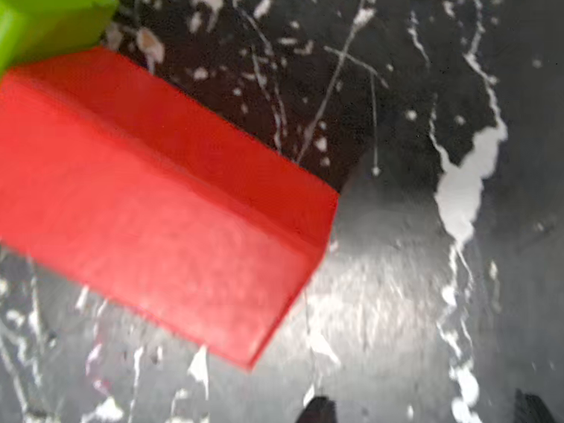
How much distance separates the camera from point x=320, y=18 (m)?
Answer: 0.104
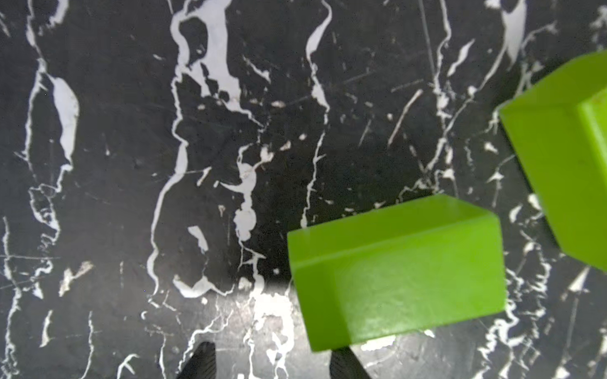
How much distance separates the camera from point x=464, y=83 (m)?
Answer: 0.102
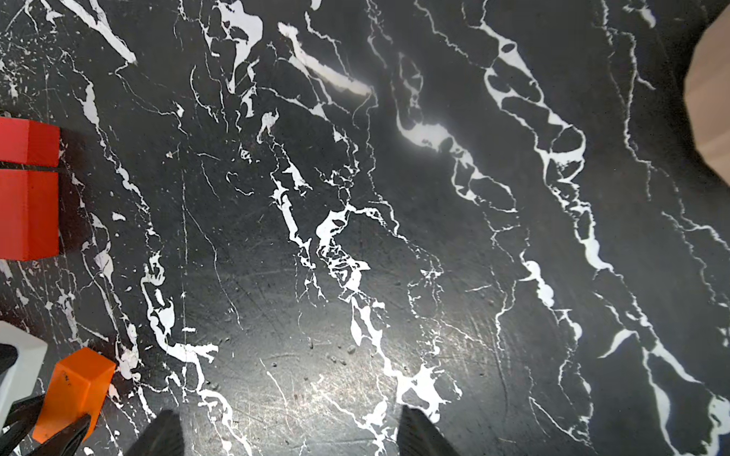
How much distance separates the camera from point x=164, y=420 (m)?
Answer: 0.078
